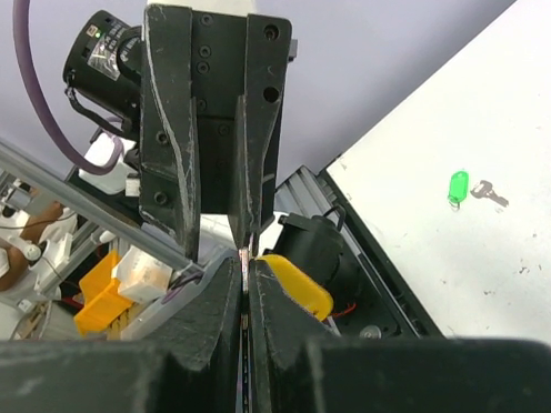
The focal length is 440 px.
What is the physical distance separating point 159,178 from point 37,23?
1.688 ft

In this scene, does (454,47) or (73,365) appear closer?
(73,365)

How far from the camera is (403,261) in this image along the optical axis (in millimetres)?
572

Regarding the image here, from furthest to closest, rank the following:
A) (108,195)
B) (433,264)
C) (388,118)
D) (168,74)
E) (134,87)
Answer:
(388,118), (108,195), (433,264), (134,87), (168,74)

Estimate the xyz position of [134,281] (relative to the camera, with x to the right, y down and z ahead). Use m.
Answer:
(-0.284, 0.151, 0.867)

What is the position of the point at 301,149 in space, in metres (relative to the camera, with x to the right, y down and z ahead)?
(0.047, -0.104, 0.802)

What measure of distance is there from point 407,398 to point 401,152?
0.679 metres

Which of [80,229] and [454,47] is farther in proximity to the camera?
[80,229]

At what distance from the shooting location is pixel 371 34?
71.2 centimetres

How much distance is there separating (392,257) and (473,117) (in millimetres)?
231

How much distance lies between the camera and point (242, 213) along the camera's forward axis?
0.164 meters

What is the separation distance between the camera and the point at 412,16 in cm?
71.2

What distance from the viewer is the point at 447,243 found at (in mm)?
544

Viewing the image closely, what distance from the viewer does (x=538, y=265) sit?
46.2 cm

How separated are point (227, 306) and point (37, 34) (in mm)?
645

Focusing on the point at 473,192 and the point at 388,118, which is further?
the point at 388,118

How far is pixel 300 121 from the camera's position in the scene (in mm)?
769

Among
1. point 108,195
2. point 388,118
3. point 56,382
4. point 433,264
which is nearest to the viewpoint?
point 56,382

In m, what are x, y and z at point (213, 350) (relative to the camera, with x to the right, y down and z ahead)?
(-0.010, 0.024, 0.071)

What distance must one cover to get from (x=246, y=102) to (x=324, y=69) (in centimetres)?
56.5

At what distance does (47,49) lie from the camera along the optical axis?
605 millimetres

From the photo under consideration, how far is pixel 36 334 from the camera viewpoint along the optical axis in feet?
7.950

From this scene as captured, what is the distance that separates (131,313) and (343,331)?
559 millimetres
